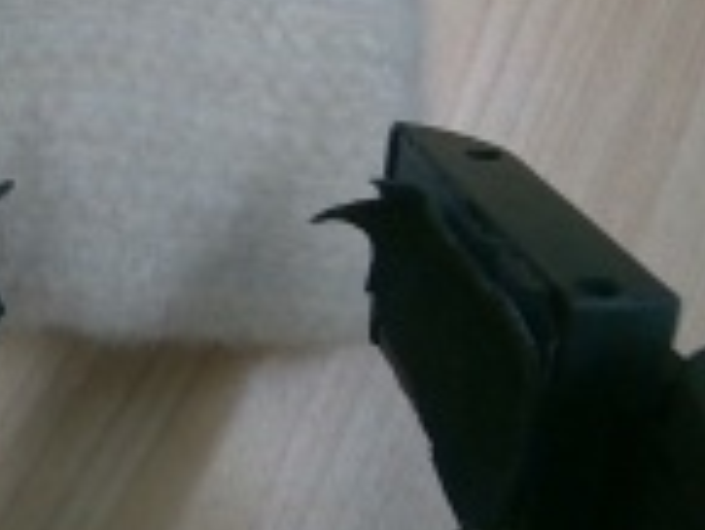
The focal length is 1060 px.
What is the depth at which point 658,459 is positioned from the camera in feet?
0.268

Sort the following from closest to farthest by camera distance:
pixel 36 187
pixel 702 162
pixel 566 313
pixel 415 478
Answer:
pixel 566 313
pixel 36 187
pixel 415 478
pixel 702 162

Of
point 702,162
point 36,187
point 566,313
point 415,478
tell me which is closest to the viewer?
point 566,313

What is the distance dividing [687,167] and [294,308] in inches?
2.52

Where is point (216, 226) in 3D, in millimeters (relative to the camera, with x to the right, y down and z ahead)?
(-17, -5, 127)

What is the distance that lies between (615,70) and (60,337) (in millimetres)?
87

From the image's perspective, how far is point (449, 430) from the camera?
95 mm

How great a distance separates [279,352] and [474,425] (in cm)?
4.8

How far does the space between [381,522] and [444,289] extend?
5.1 centimetres

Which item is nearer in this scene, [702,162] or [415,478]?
[415,478]

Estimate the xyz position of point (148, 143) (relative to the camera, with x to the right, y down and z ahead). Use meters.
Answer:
(-0.024, -0.015, 0.124)

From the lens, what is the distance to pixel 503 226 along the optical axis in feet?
0.295

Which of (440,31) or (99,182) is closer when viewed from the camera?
(99,182)

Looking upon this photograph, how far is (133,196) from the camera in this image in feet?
0.403

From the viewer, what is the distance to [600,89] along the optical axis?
6.23 inches

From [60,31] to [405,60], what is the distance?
4.4cm

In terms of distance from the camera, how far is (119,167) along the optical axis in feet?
0.401

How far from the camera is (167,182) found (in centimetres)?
12.5

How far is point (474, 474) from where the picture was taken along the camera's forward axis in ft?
0.297

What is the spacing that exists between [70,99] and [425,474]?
2.55 inches

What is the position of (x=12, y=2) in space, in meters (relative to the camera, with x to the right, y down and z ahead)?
(-0.042, -0.033, 0.125)

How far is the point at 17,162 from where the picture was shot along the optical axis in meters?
0.115

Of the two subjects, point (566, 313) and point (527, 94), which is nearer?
point (566, 313)
